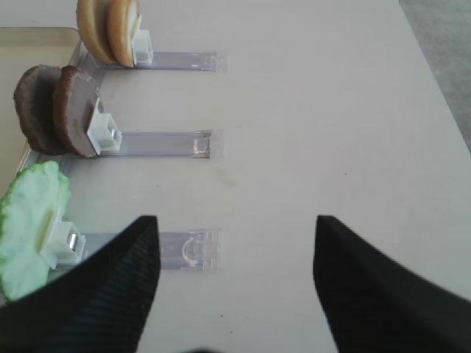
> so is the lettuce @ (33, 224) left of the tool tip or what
Yes.
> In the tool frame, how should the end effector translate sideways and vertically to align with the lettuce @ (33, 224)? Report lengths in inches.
Aligning the claw with the lettuce @ (33, 224) in the gripper's own frame takes 6.1 in left and 3.0 in down.
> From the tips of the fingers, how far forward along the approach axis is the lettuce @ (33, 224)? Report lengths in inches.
Along the gripper's pointing direction, the lettuce @ (33, 224) lies ahead of the fingertips by 5.4 in.
